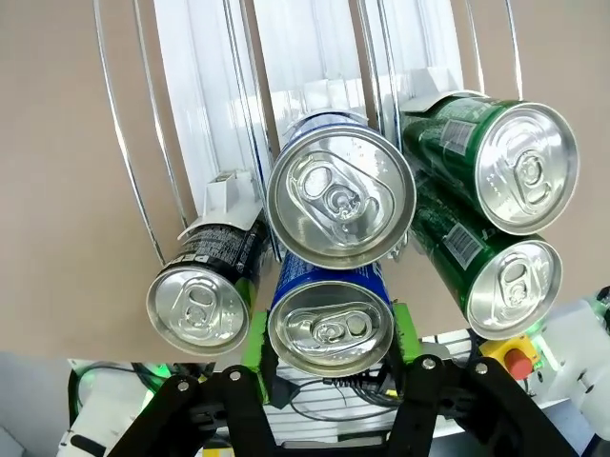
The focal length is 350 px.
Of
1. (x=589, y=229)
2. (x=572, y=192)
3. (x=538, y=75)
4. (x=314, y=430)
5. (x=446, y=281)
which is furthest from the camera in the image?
(x=314, y=430)

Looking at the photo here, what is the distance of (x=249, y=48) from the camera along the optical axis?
0.698ft

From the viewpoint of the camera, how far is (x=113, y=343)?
0.334 m

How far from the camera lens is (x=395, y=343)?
5.10 inches

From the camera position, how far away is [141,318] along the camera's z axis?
0.316m

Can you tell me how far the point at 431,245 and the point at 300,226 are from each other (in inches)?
3.76

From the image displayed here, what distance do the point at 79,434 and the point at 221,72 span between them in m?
0.542

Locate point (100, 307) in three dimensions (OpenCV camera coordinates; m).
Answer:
(-0.215, 0.079, 0.315)

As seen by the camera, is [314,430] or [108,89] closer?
[108,89]

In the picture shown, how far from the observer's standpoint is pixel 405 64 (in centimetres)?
21.5

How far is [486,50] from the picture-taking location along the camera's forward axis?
21.0 cm

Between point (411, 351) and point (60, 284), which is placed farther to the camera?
point (60, 284)

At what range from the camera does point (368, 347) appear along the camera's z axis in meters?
0.132

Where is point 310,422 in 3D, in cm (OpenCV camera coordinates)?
(1.1, 35.4, 57.8)

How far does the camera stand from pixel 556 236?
0.270 m

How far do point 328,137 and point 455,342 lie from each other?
50.2 cm

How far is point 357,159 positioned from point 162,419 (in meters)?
0.105

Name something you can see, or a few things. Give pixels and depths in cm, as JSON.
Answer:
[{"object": "black can", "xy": [200, 294], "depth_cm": 15.3}, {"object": "blue can", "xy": [331, 319], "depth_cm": 13.0}]
